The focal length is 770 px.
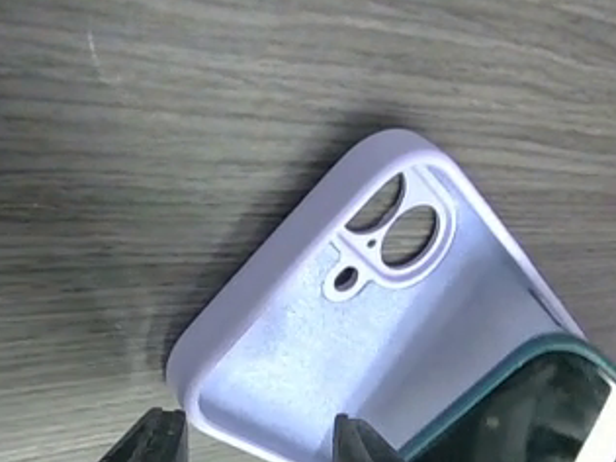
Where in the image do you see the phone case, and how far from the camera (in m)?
(321, 343), 0.176 m

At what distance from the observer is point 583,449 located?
18.2 cm

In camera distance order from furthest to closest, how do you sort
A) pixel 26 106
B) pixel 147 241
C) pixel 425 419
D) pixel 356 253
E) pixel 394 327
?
pixel 425 419
pixel 394 327
pixel 356 253
pixel 147 241
pixel 26 106

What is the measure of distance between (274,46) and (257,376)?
72 millimetres

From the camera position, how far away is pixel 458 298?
0.197 metres

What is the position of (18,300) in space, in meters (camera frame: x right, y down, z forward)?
(-0.050, 0.012, 0.130)

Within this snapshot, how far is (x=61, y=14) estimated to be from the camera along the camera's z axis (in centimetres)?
11.2

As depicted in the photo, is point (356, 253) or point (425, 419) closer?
point (356, 253)

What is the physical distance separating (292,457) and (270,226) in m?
0.064

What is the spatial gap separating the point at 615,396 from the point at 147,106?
0.128m

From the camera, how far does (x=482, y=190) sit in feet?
0.602

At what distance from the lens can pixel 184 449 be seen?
0.138 meters

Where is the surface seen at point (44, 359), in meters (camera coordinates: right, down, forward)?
(-0.049, 0.024, 0.139)

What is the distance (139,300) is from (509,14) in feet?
0.302

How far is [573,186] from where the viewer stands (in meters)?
0.203

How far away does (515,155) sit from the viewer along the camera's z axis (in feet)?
0.604

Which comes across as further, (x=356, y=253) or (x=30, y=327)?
(x=356, y=253)

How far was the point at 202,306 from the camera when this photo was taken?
15.4cm
